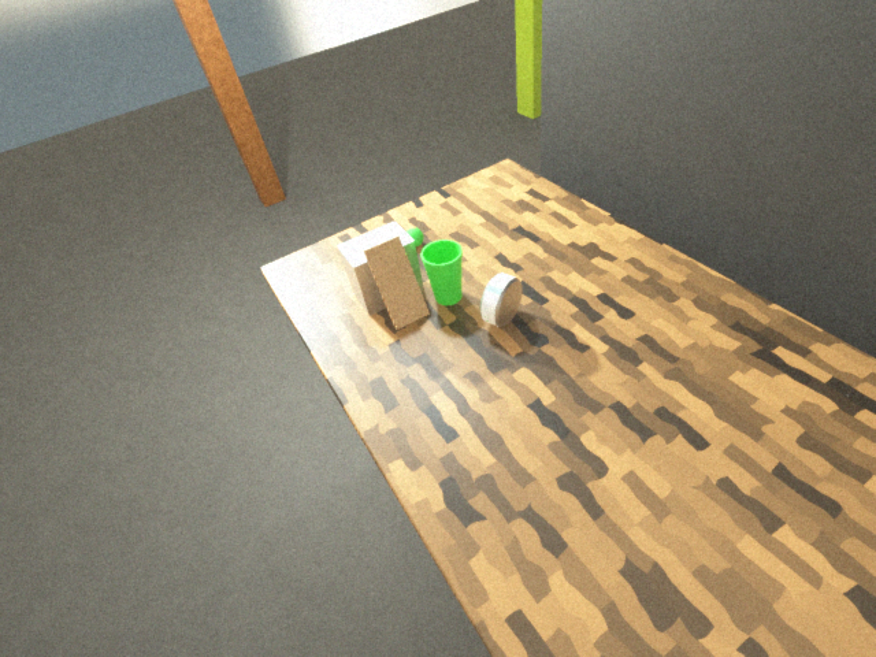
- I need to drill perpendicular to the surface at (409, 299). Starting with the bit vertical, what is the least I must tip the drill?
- roughly 62°
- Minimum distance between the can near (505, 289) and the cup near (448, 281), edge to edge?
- roughly 6.6 cm
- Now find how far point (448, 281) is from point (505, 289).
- roughly 11.2 cm
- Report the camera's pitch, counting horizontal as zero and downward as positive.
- roughly 45°
